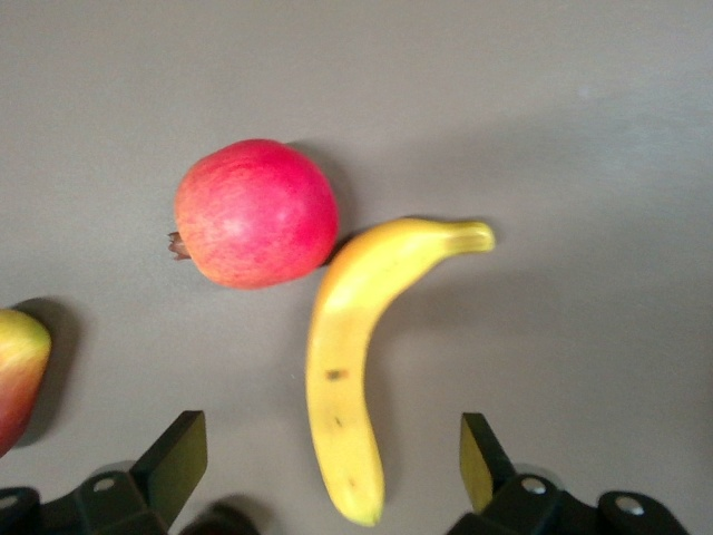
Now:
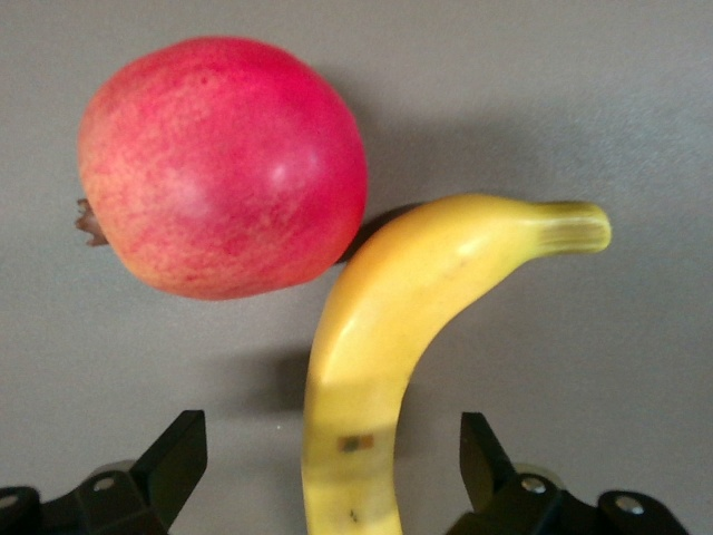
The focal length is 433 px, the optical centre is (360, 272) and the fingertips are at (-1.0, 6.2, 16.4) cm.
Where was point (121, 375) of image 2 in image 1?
[187, 341]
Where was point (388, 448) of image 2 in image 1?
[358, 378]
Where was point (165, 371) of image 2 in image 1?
[217, 339]
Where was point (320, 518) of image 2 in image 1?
[318, 425]
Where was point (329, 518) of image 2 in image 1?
[323, 424]
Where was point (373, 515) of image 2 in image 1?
[351, 422]
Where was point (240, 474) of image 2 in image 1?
[268, 410]
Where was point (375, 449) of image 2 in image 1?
[350, 379]
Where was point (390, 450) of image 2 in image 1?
[360, 379]
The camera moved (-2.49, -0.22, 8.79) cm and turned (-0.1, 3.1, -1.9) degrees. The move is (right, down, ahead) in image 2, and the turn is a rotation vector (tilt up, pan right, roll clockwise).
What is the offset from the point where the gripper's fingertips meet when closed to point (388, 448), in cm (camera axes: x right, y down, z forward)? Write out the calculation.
Same point in image 1: (358, 378)
Lens distortion: small
With the camera's turn undone = (358, 378) rotated by (0.1, -3.1, 1.9) degrees = (331, 377)
Parallax in y = 377 − 448 = -71 px
Pixels from centre = 377 − 272 = 105 px
Depth = (focal length × move down − pixels from centre × move ahead) / parallax = (433 × (-0.22) − 105 × 8.79) / (-71) = (-95.26 − 922.95) / (-71) = -1018.21 / (-71) = 14.3 cm
Right of the camera = (x − centre x) × depth / focal length = (388 − 360) × 14.3 / 433 = 0.9 cm
Down from the camera = (y − centre y) × depth / focal length = (448 − 272) × 14.3 / 433 = 5.8 cm
Offset = (right, down, depth) − fingertips = (0.9, 5.8, 14.3) − (-1.0, 6.2, 16.4) = (1.9, -0.4, -2.1) cm
Would the fingertips close on that exact spot? yes
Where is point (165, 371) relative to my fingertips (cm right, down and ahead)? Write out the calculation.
Same point in image 1: (217, 339)
Lens distortion: small
With the camera's turn undone = (217, 339) rotated by (0.1, -3.1, 1.9) degrees = (188, 334)
Parallax in y = 334 − 371 = -37 px
Pixels from centre = 334 − 272 = 62 px
Depth = (focal length × move down − pixels from centre × move ahead) / parallax = (433 × (-0.22) − 62 × 8.79) / (-37) = (-95.26 − 544.98) / (-37) = -640.24 / (-37) = 17.3 cm
Right of the camera = (x − centre x) × depth / focal length = (165 − 360) × 17.3 / 433 = -7.8 cm
Down from the camera = (y − centre y) × depth / focal length = (371 − 272) × 17.3 / 433 = 4.0 cm
Offset = (right, down, depth) − fingertips = (-7.8, 4.0, 17.3) − (-1.0, 6.2, 16.4) = (-6.8, -2.2, 0.9) cm
Would the fingertips close on that exact spot? no
